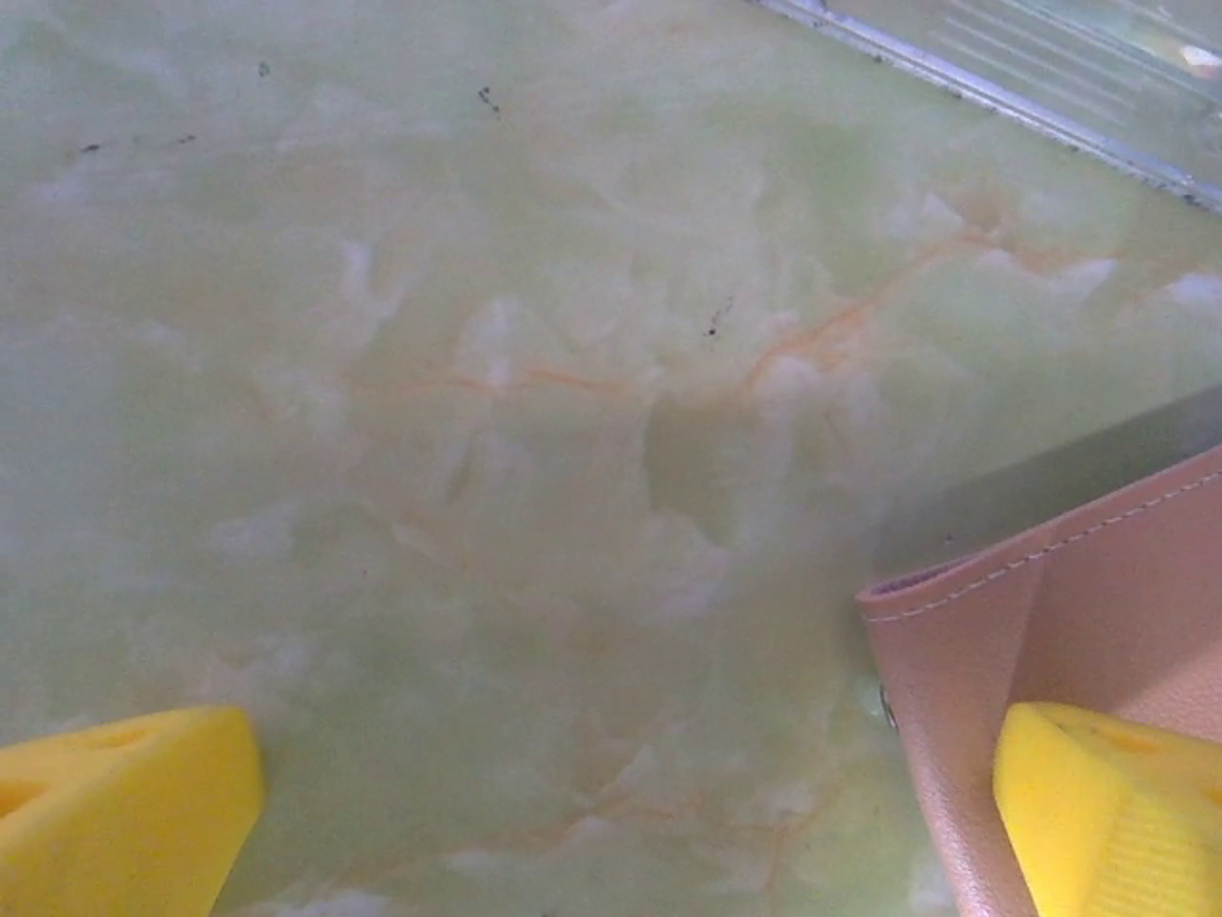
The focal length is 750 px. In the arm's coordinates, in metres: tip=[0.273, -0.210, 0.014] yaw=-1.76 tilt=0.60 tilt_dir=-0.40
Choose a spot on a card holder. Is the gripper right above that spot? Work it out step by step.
Card holder: at (1070, 612)
Going straight down, the gripper lands at: (615, 686)
Error right in the picture ≈ 0.057 m
Error up in the picture ≈ 0.011 m
Picture right, in the arm's axes = (cos(yaw), sin(yaw)) = (cos(-1.76), sin(-1.76)) = (-0.188, -0.982)
Picture up, in the arm's axes = (-sin(yaw), cos(yaw)) = (0.982, -0.188)
Move = error right * picture right + error up * picture up = 0.057 * (-0.188, -0.982) + 0.011 * (0.982, -0.188) = (0.000, -0.058) m
Goal = tip + move = (0.273, -0.210) + (0.000, -0.058) = (0.273, -0.268) m
Distance to move = sqrt(0.000^2 + (-0.058)^2) = 0.058 m
Lined up (within 0.02 m)? 0.058 >= 0.02, so no
